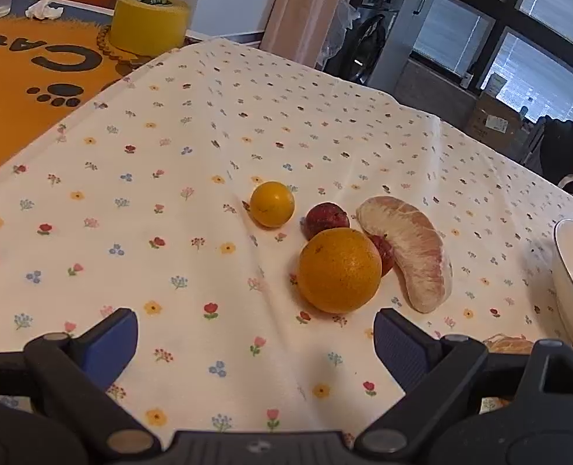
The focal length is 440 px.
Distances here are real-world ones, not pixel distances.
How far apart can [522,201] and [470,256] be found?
7.17 inches

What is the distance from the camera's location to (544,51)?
218.9cm

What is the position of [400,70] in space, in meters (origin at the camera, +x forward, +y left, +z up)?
(2.577, -0.743, 1.023)

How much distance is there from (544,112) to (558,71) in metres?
0.288

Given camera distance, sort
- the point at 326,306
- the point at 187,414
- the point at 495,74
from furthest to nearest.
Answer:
1. the point at 495,74
2. the point at 326,306
3. the point at 187,414

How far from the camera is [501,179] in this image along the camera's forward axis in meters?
0.453

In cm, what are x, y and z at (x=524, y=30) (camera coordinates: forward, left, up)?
(219.8, -150.8, 122.8)

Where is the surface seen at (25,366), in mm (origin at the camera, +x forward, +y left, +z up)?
(81, 57, -31)

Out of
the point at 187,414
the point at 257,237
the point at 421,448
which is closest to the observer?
the point at 421,448

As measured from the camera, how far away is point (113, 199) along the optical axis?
0.216 m

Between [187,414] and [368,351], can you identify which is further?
[368,351]

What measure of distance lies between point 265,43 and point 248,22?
109 millimetres

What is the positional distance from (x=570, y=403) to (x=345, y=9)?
1.487 m

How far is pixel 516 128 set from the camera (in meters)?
2.220

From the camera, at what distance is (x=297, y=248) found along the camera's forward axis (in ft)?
0.792

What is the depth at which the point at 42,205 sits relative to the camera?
192 millimetres

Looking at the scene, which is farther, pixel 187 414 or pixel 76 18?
pixel 76 18

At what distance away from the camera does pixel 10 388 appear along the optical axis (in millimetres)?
81

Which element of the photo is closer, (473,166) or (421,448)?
(421,448)

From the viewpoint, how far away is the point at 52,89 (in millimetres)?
286

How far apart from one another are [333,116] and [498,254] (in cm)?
20.0

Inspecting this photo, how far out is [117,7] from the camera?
0.360 meters

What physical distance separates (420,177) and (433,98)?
2.542m
